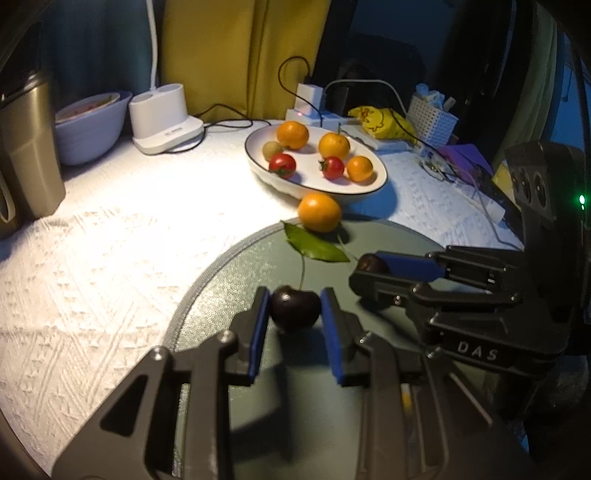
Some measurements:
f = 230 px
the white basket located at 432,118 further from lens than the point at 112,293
Yes
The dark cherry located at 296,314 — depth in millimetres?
Approximately 111 millimetres
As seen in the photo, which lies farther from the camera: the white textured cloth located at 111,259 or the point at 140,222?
The point at 140,222
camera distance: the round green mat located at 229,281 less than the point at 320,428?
No
